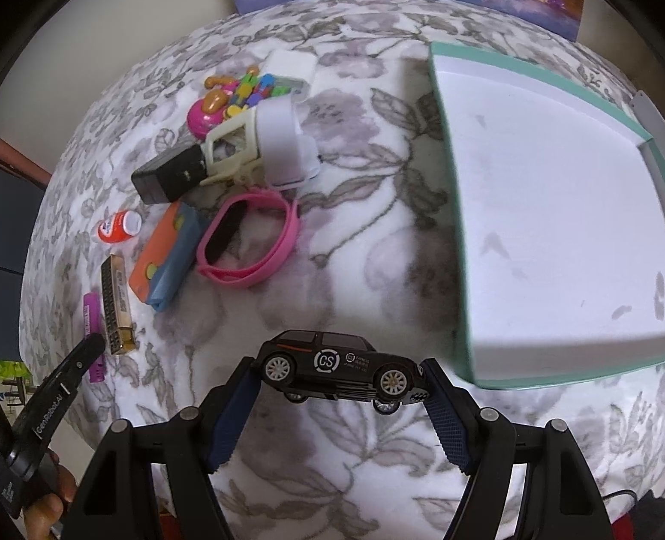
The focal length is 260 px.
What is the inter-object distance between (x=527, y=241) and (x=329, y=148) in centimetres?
13.3

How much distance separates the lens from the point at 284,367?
3.58 inches

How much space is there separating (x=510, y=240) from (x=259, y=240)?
14.3 cm

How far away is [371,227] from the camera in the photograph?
0.459 ft

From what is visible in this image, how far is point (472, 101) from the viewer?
0.15 meters

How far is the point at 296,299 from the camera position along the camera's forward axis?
0.453ft

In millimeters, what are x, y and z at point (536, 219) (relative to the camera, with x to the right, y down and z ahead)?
(121, -33, 121)

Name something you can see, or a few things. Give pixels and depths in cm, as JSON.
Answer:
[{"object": "tray", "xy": [553, 238], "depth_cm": 11.6}, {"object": "car", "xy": [340, 367], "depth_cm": 8.9}]

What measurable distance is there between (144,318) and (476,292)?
21.7cm

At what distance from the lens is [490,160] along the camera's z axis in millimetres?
134

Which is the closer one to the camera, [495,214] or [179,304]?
[495,214]

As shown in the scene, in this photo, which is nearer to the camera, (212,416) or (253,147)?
(212,416)

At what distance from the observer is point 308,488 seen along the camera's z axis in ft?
0.36

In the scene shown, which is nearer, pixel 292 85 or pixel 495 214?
pixel 495 214

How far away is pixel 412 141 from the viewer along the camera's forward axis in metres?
0.15

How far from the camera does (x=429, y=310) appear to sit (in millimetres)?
125

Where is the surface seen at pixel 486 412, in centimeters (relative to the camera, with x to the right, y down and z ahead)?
(5.0, 4.5, 6.5)
